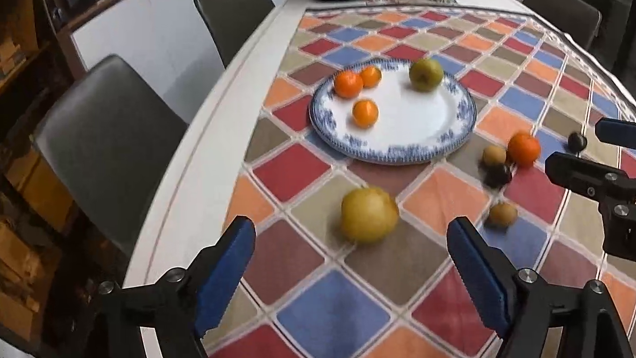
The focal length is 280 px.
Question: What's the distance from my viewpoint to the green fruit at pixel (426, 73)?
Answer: It's 0.352 meters away.

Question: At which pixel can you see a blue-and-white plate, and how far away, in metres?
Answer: (426, 128), 0.323 meters

